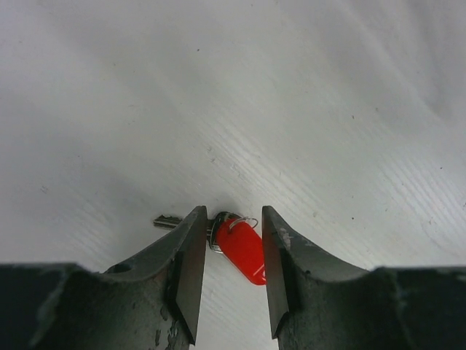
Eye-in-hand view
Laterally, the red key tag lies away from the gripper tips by 3 mm right.
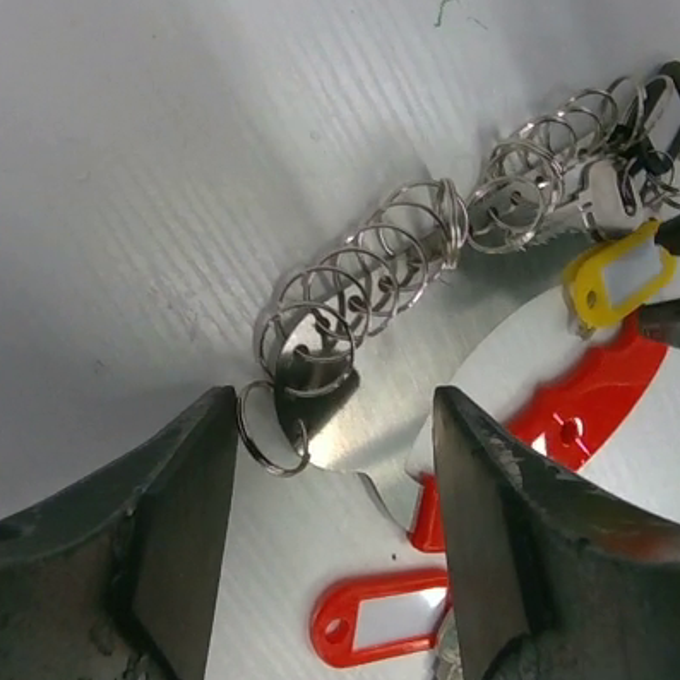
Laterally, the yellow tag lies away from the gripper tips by 85 mm right.
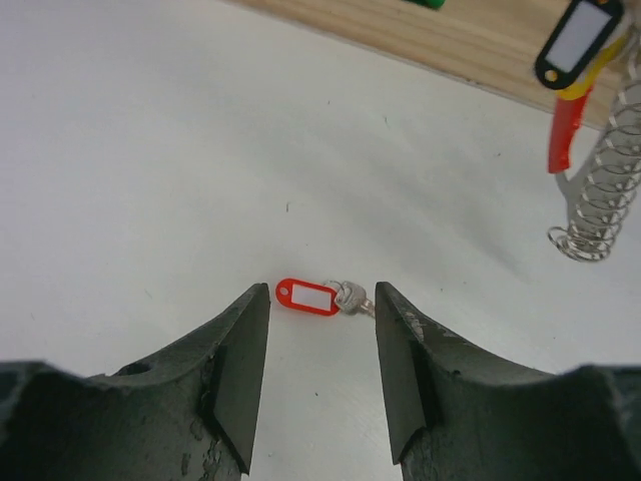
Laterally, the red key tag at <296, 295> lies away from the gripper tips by 18 mm left.
